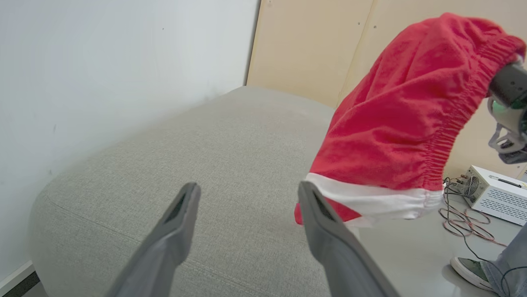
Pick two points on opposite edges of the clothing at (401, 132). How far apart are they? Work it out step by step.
Real size ≈ 16.3 cm
Endpoints: (353, 219), (466, 18)
Apparent size = √((466 − 353)² + (219 − 18)²) = 231 px
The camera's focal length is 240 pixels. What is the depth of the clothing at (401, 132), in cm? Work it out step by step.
Depth = focal length × real size / apparent size = 240 × 16.3 / 231 = 16.9 cm
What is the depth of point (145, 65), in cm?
69.1
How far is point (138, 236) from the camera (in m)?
0.338
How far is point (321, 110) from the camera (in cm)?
93.4
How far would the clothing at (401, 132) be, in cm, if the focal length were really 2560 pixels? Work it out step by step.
Depth = focal length × real size / apparent size = 2560 × 16.3 / 231 = 180.6 cm
